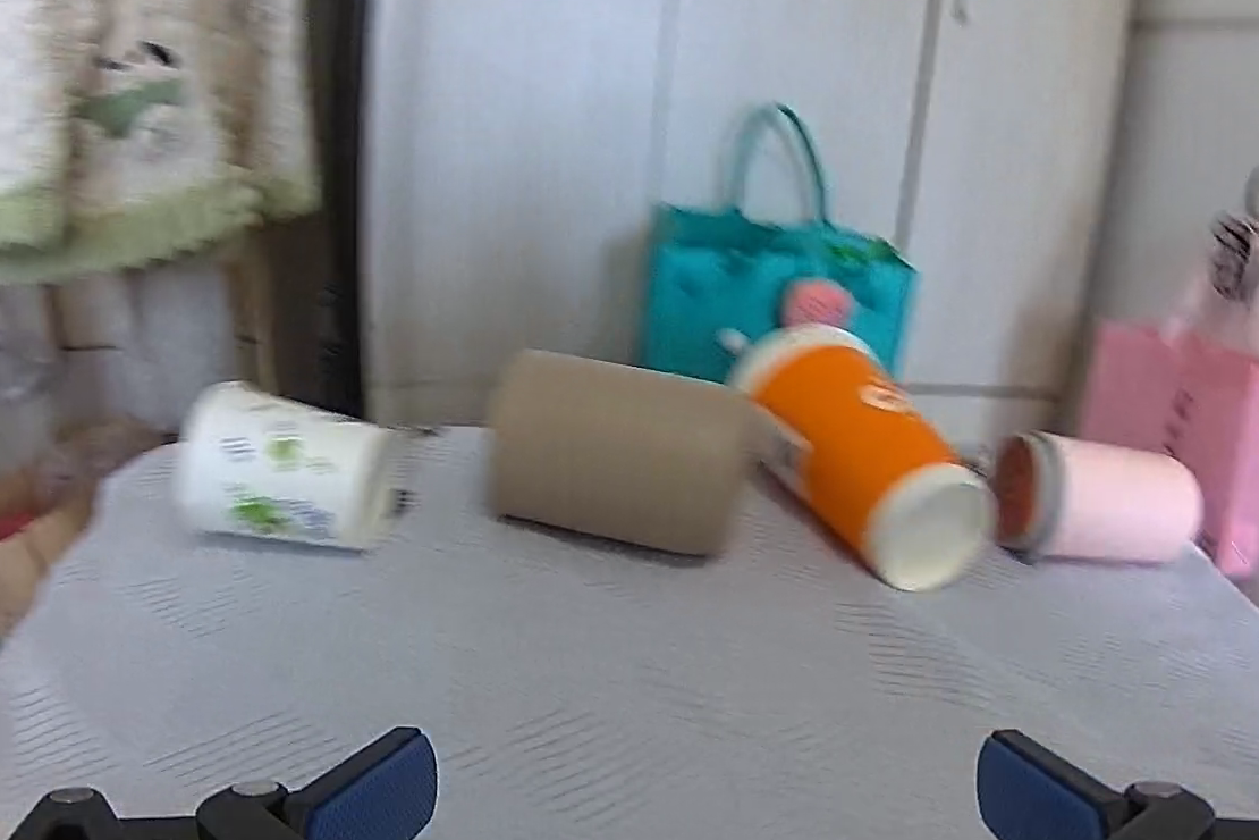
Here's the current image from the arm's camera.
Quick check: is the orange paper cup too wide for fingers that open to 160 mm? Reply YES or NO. NO.
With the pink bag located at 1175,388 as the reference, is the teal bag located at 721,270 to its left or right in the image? Left.
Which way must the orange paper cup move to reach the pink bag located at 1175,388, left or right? Right.
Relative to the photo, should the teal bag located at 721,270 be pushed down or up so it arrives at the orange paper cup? Down.
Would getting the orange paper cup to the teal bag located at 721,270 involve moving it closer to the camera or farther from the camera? Farther.
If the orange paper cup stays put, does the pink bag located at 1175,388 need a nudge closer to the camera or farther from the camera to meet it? Closer.
